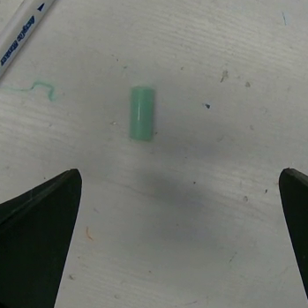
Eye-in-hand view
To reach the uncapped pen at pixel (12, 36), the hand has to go left.
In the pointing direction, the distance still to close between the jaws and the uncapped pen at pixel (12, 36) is 0.077m.
